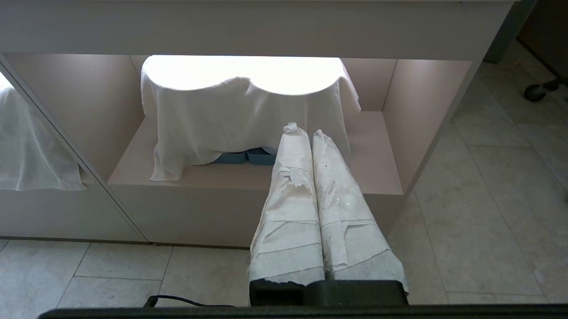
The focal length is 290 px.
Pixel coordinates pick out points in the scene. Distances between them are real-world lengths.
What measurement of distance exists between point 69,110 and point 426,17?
0.753 meters

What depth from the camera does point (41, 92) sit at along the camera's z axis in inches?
23.15

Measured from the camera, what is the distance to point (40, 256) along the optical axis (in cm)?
107.1

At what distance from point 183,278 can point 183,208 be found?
12.38 inches

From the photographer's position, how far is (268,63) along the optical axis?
27.35 inches

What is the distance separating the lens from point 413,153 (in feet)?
2.280

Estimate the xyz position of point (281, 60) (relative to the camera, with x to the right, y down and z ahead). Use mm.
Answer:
(-11, -244, 704)

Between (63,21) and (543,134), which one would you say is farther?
(543,134)

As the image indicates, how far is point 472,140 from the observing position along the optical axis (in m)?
1.429

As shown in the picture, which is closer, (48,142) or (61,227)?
(48,142)

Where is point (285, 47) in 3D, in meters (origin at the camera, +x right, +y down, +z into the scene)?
(-0.001, -0.182, 0.461)

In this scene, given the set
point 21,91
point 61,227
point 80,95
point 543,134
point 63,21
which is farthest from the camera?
point 543,134

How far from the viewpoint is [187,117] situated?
71.0 cm

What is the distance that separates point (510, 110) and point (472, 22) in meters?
1.497

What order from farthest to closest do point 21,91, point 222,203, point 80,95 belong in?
point 222,203, point 80,95, point 21,91

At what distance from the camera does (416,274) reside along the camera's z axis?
102.8 cm

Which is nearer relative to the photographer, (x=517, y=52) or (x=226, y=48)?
(x=226, y=48)

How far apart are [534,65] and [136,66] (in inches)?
89.70

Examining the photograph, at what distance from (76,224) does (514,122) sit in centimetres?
204.9

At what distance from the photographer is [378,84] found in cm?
91.7

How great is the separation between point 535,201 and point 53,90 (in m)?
1.740

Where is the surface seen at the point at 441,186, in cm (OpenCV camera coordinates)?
(68.9, 11.6, 126.1)

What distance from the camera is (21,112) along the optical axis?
0.729 metres
